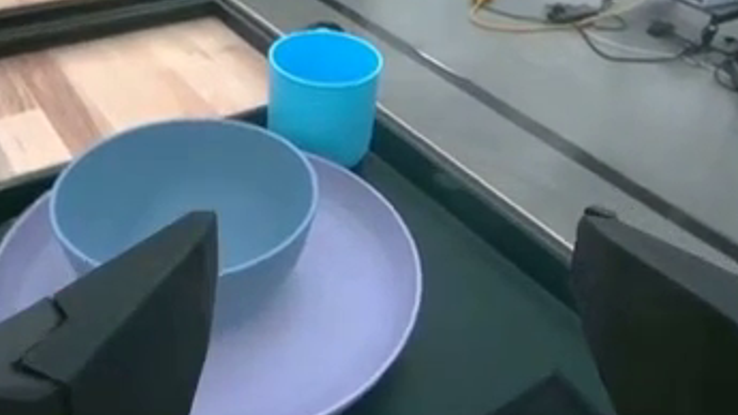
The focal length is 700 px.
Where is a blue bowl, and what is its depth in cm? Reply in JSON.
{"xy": [176, 167], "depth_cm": 46.1}
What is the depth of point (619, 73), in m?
2.665
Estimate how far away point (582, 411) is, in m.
0.387
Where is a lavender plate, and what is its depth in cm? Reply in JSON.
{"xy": [304, 356], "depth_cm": 39.4}
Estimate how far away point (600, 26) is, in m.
3.038
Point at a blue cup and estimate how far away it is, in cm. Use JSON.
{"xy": [321, 60], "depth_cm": 56.9}
